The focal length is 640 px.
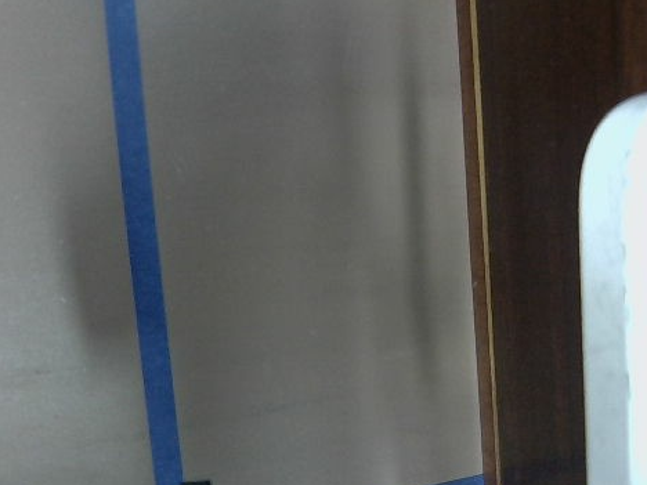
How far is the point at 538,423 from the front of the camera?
0.763ft

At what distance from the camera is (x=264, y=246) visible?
9.59 inches

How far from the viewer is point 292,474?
0.25m

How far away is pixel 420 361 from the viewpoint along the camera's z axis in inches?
10.40

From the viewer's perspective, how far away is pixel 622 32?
0.576ft

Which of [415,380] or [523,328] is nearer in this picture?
[523,328]

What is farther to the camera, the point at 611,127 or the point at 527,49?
the point at 527,49

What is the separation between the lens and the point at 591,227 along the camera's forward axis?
0.403 ft

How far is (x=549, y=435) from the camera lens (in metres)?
0.23

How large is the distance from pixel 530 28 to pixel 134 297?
0.17 metres

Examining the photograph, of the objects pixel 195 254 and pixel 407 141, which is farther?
pixel 407 141

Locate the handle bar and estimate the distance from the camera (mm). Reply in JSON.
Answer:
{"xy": [621, 341], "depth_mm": 117}

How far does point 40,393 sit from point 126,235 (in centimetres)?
6.1

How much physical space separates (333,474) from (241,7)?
0.18 metres

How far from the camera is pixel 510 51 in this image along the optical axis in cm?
22.8

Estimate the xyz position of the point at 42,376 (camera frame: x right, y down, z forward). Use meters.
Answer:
(-0.096, 0.046, 0.223)

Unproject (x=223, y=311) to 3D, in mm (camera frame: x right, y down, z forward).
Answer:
(-37, 26, 240)

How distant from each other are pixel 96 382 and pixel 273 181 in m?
0.10
